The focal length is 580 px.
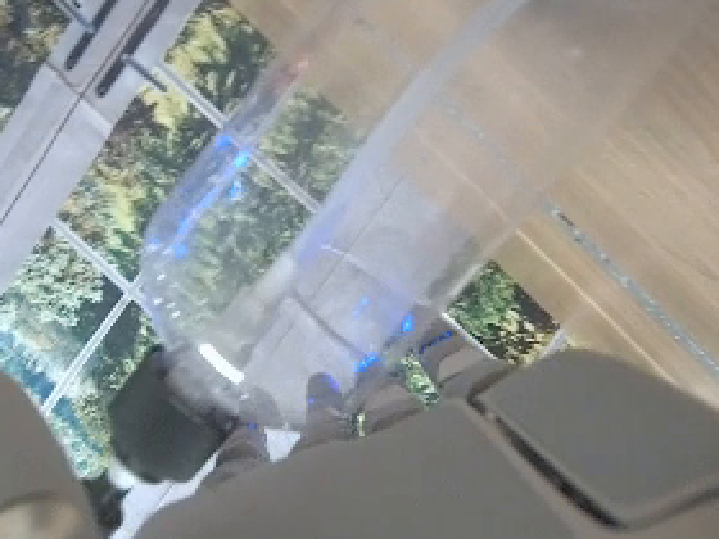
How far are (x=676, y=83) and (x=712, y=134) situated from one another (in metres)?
0.021

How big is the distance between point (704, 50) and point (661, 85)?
26 millimetres

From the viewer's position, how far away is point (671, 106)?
206 millimetres

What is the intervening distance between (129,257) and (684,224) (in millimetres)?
531

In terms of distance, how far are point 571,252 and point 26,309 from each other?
562mm

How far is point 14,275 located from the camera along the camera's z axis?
61.3 centimetres

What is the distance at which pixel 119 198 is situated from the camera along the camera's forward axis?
0.618 m

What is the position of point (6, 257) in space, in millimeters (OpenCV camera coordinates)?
(-406, -12, 613)

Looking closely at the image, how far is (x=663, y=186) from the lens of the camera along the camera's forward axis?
251 mm

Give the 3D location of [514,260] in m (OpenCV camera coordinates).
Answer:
(0.140, -0.006, 0.562)

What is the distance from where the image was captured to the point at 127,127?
0.616 meters

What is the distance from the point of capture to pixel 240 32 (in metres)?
0.621

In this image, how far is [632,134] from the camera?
0.777 ft

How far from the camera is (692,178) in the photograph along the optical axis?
232 mm

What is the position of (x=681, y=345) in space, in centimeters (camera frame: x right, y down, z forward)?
(20.0, 4.6, 39.3)

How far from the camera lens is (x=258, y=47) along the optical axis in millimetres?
622
